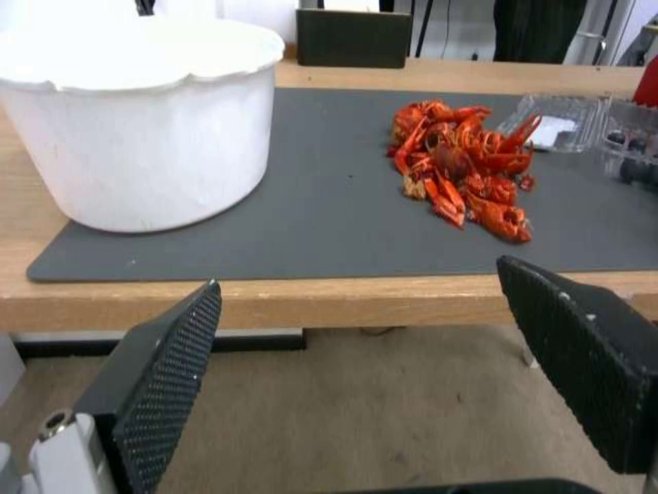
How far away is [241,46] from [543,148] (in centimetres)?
36.1

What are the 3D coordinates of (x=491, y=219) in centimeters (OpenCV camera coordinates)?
(13.3, -1.8, 27.4)

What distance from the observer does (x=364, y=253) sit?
24.8 cm

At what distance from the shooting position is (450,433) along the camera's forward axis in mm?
856

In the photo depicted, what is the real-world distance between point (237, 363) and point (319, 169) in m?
0.796

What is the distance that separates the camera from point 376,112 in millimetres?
473

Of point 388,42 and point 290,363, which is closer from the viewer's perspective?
point 388,42

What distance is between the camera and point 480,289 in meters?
0.230

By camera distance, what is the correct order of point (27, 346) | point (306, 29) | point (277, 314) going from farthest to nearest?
1. point (27, 346)
2. point (306, 29)
3. point (277, 314)

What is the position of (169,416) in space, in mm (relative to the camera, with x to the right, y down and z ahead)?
(-40, 31, 82)

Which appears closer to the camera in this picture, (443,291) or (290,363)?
(443,291)

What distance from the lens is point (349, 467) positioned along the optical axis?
78.8 centimetres

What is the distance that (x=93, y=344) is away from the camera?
1084mm

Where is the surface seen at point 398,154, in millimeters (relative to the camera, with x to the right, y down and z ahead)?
(73, -74, 351)

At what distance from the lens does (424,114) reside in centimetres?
39.3

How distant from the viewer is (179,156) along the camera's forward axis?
0.226 metres

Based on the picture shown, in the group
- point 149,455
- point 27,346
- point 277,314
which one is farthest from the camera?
point 27,346

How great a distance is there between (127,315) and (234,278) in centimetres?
6.8

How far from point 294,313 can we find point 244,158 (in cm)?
10.7

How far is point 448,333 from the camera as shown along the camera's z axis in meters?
1.258

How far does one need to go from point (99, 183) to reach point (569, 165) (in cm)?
45.9

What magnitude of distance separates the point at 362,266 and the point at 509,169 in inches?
7.25
